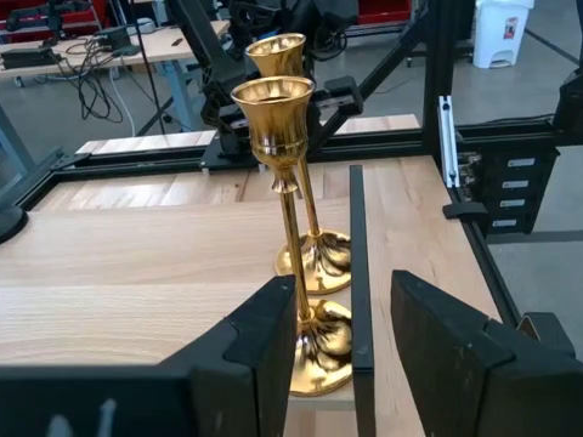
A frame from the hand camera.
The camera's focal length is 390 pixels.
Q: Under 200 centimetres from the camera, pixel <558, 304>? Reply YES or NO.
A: YES
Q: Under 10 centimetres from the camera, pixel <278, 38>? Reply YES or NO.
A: NO
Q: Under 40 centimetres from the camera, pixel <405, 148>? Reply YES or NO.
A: NO
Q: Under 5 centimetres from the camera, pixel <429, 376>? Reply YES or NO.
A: NO
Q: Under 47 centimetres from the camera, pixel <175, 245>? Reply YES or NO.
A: YES
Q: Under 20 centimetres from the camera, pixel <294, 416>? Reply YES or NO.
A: NO
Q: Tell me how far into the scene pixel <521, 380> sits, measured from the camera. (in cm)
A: 5.1 centimetres
